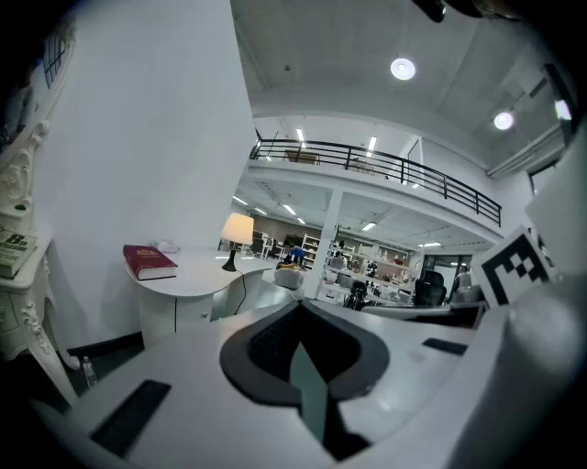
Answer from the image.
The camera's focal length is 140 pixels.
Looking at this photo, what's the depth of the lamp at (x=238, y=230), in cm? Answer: 78.9 cm or so.
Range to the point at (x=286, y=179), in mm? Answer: It's about 3194 mm away.
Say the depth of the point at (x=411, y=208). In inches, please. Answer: Around 94.5 in.
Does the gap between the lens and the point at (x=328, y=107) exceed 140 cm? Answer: yes
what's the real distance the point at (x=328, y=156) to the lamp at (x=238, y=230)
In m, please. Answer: About 3.279 m, straight-line.
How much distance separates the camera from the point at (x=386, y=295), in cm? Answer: I'd say 282.2 cm.
